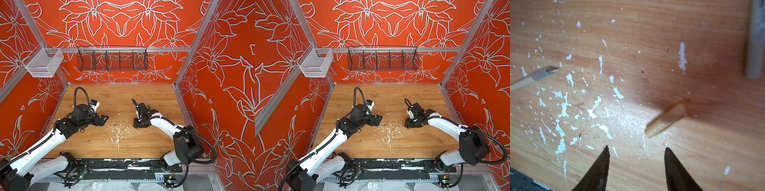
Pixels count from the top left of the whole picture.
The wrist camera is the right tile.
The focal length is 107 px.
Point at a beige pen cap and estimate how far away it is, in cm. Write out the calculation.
Pixel: (666, 120)
Opposite edges: (645, 134), (685, 107)
Apparent size = sqrt((685 - 645)^2 + (134 - 107)^2) = 48 px
True size: about 6.0 cm
Depth = focal length * true size / apparent size = 107 * 6.0 / 48 = 13.4 cm
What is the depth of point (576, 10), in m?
0.140
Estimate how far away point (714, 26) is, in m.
0.107
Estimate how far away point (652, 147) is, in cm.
15.0
